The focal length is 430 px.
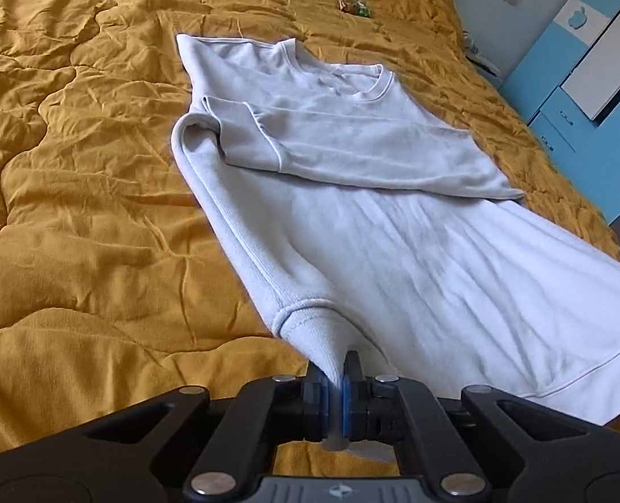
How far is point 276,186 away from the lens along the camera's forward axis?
381 millimetres

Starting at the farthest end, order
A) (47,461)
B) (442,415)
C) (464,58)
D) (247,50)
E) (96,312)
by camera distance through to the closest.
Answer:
(464,58) > (247,50) > (96,312) > (442,415) > (47,461)

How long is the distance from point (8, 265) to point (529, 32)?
8.706 ft

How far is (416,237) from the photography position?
40.3 centimetres

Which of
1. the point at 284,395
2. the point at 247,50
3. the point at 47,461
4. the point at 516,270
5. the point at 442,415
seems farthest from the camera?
the point at 247,50

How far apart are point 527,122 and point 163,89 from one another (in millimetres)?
2190

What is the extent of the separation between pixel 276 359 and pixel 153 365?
0.221ft

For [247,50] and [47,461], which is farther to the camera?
[247,50]

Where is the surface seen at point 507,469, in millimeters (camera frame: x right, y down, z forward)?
(36, 40, 65)

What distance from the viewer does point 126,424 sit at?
79 millimetres

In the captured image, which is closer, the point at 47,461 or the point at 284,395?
the point at 47,461

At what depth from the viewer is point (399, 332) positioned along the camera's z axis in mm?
286

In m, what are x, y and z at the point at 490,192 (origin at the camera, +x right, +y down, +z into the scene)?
(0.231, -0.078, 0.510)

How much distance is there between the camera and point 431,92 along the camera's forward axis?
797 millimetres

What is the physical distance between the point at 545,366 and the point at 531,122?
84.75 inches

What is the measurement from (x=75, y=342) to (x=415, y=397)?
0.546 feet

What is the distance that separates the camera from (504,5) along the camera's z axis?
188.6cm

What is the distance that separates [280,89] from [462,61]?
1109mm

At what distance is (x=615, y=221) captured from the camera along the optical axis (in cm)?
151.4

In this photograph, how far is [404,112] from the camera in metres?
0.62

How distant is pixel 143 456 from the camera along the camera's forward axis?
65 mm

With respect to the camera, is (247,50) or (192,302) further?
(247,50)

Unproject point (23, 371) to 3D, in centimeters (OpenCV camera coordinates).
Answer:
(-13.4, 5.4, 15.9)
